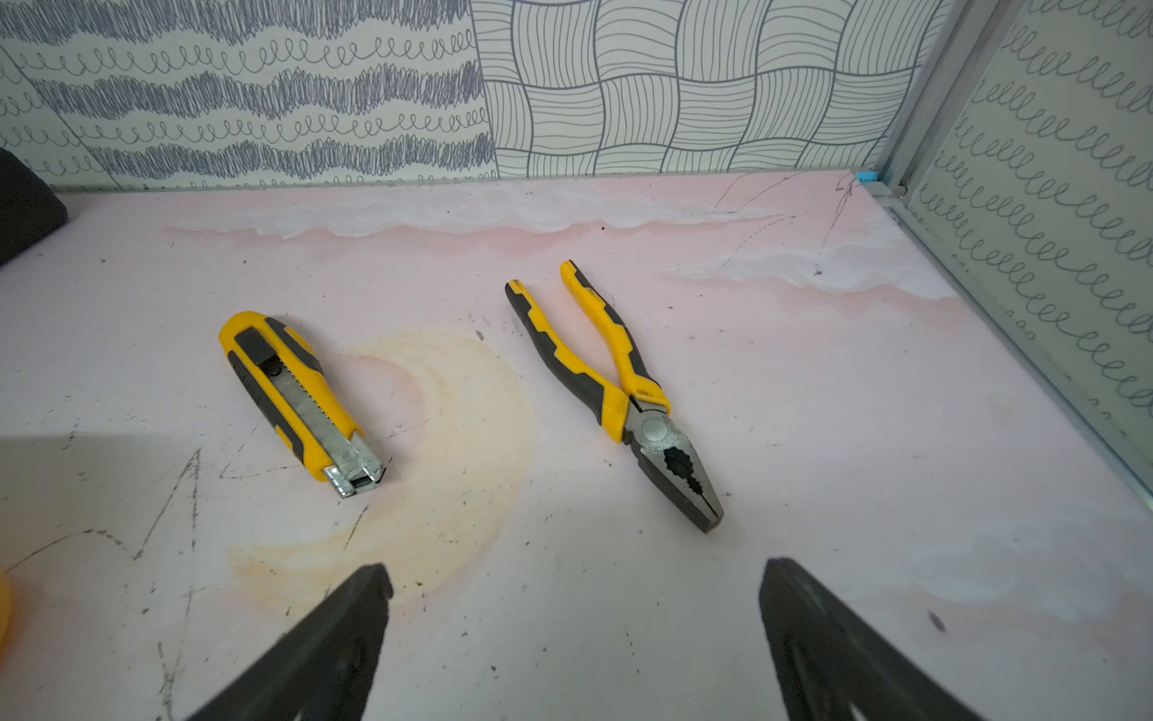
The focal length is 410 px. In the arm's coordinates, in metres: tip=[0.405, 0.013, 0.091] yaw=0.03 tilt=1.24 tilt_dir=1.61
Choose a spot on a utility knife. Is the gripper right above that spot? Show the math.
Utility knife: pixel (299, 400)
Spot straight below the gripper: (577, 657)
Offset right in the picture ≈ -0.143 m
Offset up in the picture ≈ 0.100 m
Picture right, in the arm's axes = (cos(yaw), sin(yaw)) = (cos(0.03), sin(0.03)) = (1.000, 0.030)
Picture up, in the arm's axes = (-sin(yaw), cos(yaw)) = (-0.030, 1.000)
Move = offset right × picture right + offset up × picture up = -0.143 × (1.000, 0.030) + 0.100 × (-0.030, 1.000) = (-0.146, 0.096) m
New position = tip + move = (0.405, 0.013) + (-0.146, 0.096) = (0.259, 0.109) m
Distance to move = √((-0.146)² + 0.096²) = 0.175 m
Lined up (within 0.02 m)? 0.175 ≥ 0.02, so no
